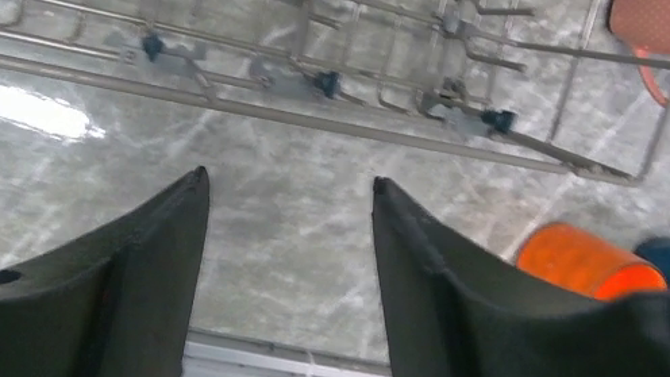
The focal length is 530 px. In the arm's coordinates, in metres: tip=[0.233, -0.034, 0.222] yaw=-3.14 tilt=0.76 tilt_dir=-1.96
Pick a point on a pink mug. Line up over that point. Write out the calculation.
Pink mug: pixel (654, 7)
Going straight down, the gripper lands at: (193, 89)
Error right in the picture ≈ 0.325 m
Error up in the picture ≈ 0.058 m
Picture right, in the arm's axes = (cos(yaw), sin(yaw)) = (cos(-3.14), sin(-3.14)) = (-1.000, -0.002)
Picture up, in the arm's axes = (-sin(yaw), cos(yaw)) = (0.002, -1.000)
Move = error right × picture right + error up × picture up = 0.325 × (-1.000, -0.002) + 0.058 × (0.002, -1.000) = (-0.325, -0.059) m
Target = tip + move = (0.233, -0.034) + (-0.325, -0.059) = (-0.092, -0.093) m
Length of the move = √((-0.325)² + (-0.059)²) = 0.330 m
Lined up to begin with (within 0.02 m)? 0.330 ≥ 0.02, so no
